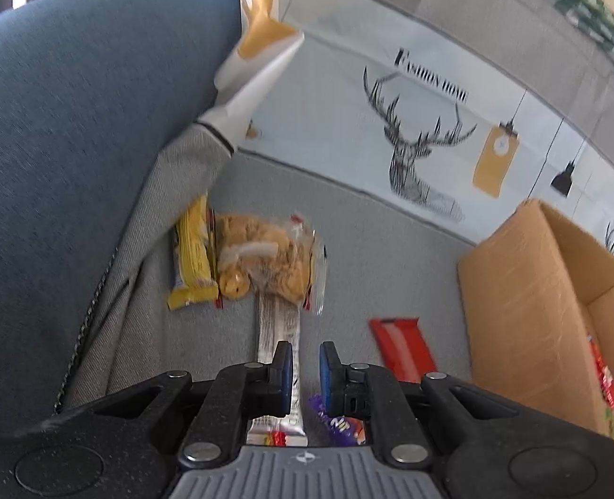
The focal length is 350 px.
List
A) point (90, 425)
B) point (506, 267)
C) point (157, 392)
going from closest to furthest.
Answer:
point (90, 425), point (157, 392), point (506, 267)

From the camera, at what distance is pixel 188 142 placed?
0.784 ft

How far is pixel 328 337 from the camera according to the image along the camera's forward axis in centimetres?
27.3

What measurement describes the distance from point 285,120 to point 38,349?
15.59 inches

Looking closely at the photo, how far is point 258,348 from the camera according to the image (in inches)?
9.56

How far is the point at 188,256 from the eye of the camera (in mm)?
247

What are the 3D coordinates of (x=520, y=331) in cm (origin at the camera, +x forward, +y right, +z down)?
(26.4, 18.9, 7.0)

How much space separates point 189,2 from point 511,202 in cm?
54.6

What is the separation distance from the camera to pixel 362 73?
44.4 centimetres

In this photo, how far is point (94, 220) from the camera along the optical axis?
0.505ft

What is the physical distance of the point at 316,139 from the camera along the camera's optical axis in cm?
43.4

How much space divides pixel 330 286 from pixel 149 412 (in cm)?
24.1

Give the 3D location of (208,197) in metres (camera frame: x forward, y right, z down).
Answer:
(0.317, -0.092, -0.049)

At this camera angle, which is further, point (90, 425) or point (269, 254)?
point (269, 254)

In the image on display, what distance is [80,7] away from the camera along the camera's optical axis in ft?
0.505

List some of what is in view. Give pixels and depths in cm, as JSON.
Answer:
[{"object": "yellow packet", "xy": [192, 257], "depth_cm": 24.7}, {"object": "silver wrapper", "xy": [277, 328], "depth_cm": 25.6}]

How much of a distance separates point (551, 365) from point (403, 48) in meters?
0.435

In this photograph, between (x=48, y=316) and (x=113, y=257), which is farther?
(x=113, y=257)
